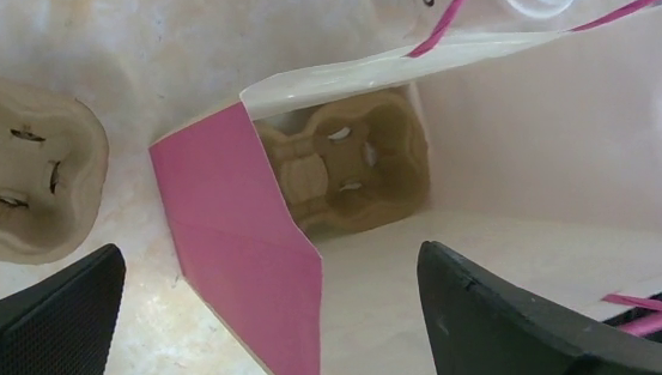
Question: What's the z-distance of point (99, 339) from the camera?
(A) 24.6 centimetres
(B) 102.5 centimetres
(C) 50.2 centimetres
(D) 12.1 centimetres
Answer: (D)

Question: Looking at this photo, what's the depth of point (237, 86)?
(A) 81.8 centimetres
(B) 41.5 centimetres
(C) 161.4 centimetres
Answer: (B)

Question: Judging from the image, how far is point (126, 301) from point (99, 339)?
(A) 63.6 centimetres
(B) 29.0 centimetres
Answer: (B)

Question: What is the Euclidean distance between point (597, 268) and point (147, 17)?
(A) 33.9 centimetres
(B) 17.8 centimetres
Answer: (A)

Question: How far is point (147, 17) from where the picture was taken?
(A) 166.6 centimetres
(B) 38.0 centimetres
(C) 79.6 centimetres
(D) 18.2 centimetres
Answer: (B)

